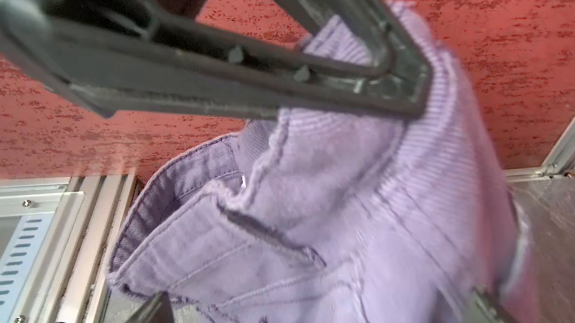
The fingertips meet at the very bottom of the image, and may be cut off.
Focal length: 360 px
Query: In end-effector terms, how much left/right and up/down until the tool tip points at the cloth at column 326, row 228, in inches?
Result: 0.2 right, then 0.2 up
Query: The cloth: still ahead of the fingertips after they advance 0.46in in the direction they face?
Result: yep
